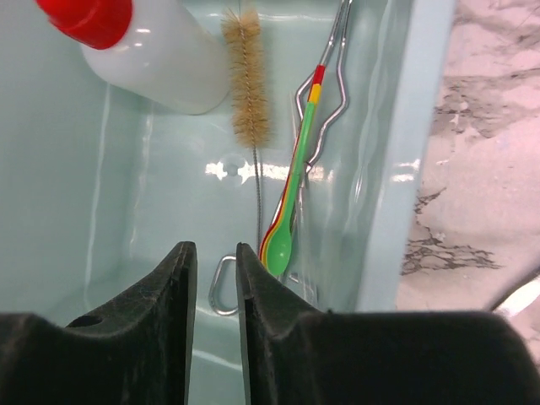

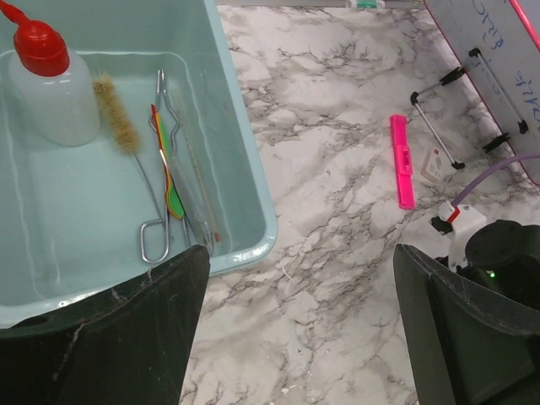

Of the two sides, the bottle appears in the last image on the left.
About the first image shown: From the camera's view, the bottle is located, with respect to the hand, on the left.
